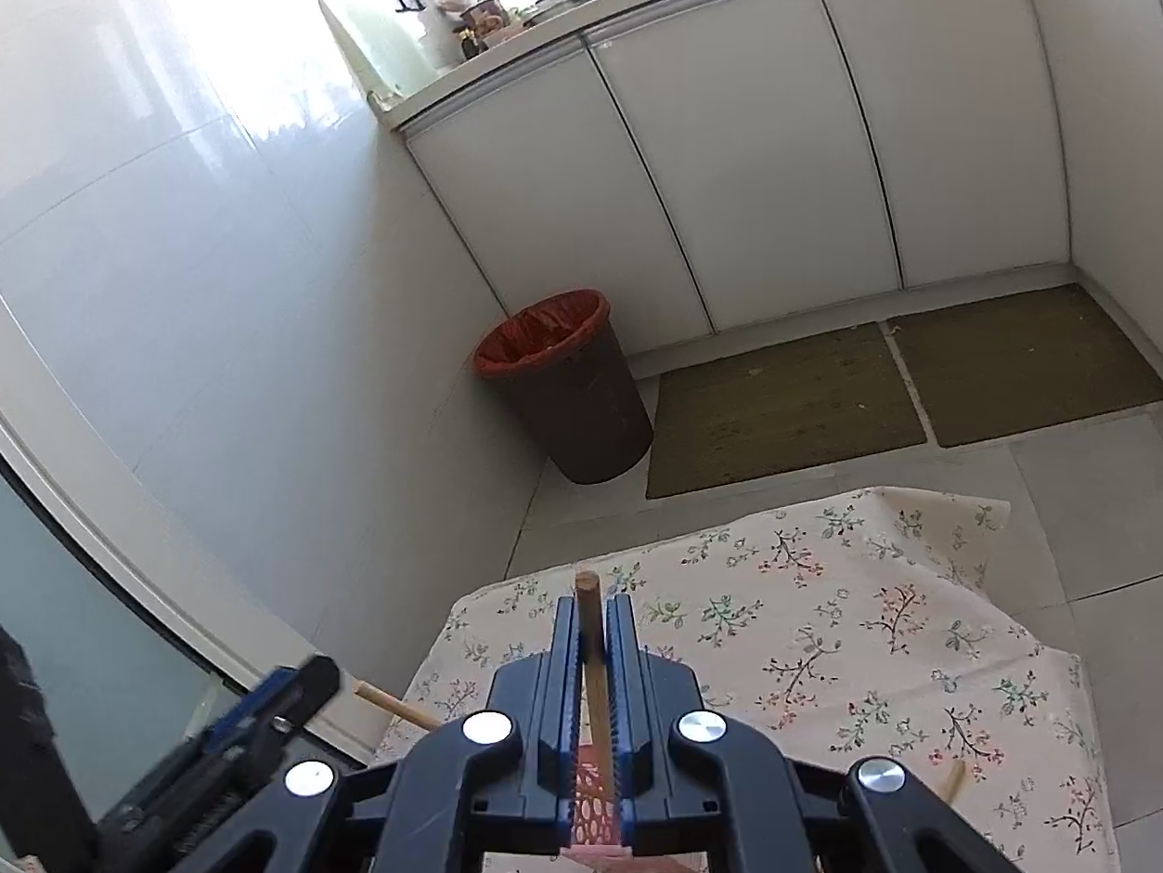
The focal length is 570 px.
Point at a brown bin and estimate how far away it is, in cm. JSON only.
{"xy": [555, 358], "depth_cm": 89.4}
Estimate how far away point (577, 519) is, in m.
1.04
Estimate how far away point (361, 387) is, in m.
0.77
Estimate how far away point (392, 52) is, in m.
0.87
